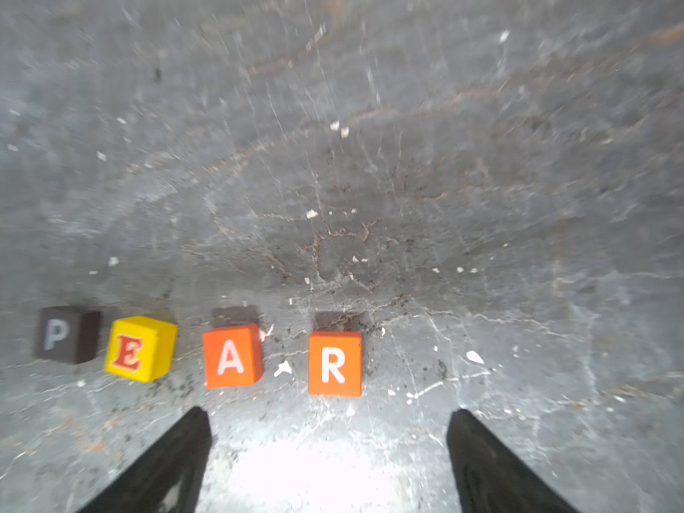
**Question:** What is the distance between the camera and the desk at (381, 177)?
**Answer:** 17.5 centimeters.

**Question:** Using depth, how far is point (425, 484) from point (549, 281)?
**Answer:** 12.7 centimeters.

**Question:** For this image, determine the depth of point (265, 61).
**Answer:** 18.5 centimeters.

